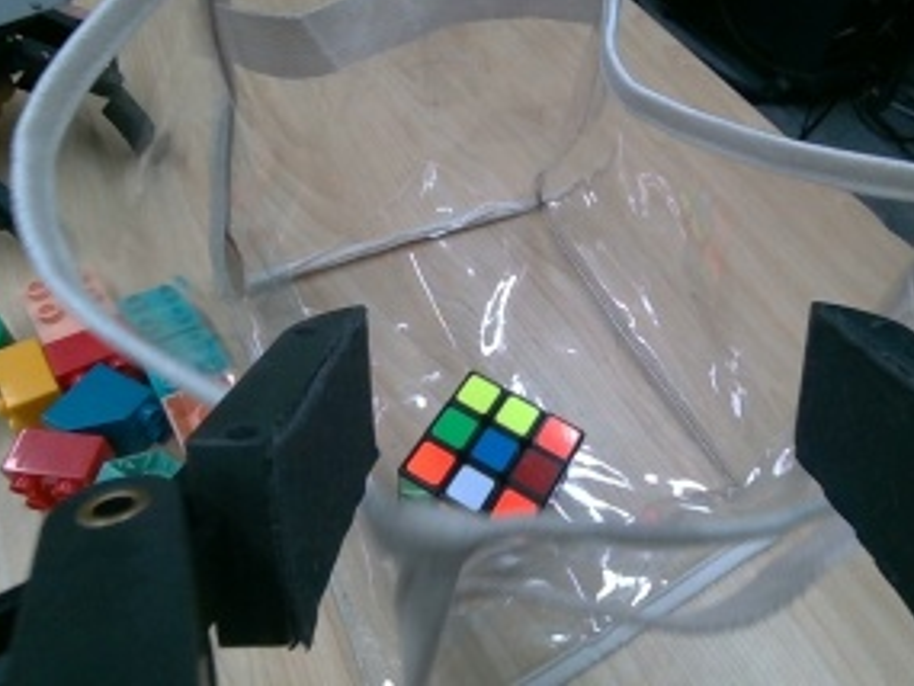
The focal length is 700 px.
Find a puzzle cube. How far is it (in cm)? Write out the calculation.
Pixel: (489, 460)
Edges: (427, 426), (551, 494)
Size in pixels = √((551 − 427)² + (494 − 426)²) = 141 px
Real size ≈ 5.5 cm
Distance from the camera = focal length × real size / size in pixels = 700 × 5.5 / 141 = 27.3 cm
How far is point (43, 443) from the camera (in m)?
0.272
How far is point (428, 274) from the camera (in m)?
0.399
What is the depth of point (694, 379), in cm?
38.4
